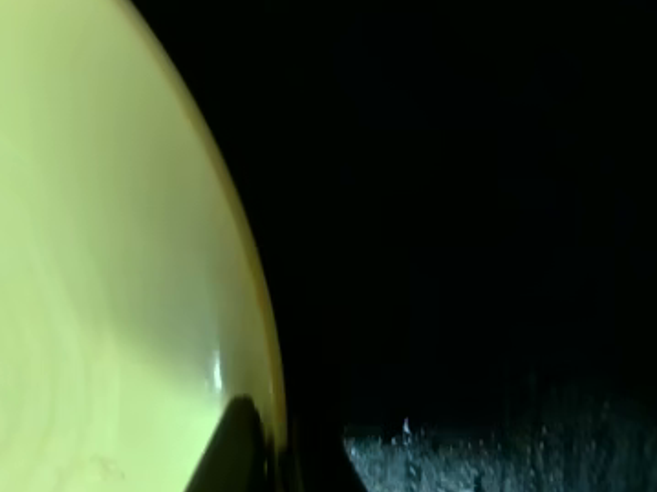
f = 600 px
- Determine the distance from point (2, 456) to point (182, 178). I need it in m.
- The straight-line distance between point (2, 456) and point (182, 178) is 0.064 metres.
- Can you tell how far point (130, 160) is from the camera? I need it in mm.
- In camera coordinates, point (130, 160) has a depth of 83 millimetres.
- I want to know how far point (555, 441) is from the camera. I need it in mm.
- Point (555, 441) sits 96 millimetres from the camera.
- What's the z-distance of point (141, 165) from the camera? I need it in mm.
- The range from the camera to point (141, 165) is 83 millimetres.
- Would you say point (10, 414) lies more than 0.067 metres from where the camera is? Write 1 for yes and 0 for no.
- 1
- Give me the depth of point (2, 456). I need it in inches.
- The distance between the lens and point (2, 456) is 4.0 inches.
